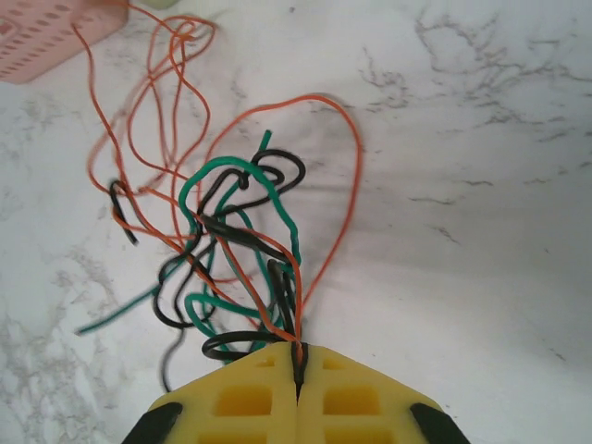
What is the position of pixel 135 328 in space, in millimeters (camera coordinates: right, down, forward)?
(-108, 70, 244)

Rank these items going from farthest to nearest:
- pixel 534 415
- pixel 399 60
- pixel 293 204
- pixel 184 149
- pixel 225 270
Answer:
pixel 184 149, pixel 225 270, pixel 293 204, pixel 399 60, pixel 534 415

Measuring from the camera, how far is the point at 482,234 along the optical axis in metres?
0.13

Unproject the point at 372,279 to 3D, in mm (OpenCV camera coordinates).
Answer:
(32, 23, 151)

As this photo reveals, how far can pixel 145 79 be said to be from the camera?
0.25 metres

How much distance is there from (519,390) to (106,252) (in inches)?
10.34

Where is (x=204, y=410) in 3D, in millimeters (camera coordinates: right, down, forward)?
(-16, 32, 63)

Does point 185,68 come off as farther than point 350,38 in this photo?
Yes

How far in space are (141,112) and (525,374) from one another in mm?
260

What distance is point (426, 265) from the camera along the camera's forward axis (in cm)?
13.9

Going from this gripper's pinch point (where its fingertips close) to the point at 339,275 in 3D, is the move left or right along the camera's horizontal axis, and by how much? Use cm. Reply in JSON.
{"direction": "right", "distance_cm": 1.9}

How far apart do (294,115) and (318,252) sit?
0.223 ft

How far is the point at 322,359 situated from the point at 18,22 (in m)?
0.31

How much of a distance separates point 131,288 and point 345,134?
0.18m

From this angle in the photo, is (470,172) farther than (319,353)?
Yes

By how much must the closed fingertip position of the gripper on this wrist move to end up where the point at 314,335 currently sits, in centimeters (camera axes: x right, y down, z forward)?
(0.8, 1.5, 7.3)

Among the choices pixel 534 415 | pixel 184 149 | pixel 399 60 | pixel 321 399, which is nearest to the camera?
pixel 321 399

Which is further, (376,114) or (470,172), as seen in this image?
(376,114)

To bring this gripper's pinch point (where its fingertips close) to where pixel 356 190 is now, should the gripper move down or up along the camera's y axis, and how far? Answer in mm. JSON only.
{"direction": "up", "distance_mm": 50}

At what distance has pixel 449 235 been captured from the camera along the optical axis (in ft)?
0.44

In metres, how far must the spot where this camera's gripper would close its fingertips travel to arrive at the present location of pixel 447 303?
0.07

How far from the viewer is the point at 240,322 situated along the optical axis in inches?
7.52

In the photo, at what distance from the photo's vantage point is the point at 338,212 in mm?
162

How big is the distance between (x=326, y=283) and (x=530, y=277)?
0.08 meters

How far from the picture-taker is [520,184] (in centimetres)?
12.3

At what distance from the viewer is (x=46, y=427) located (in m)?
0.31

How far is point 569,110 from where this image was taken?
0.12 metres
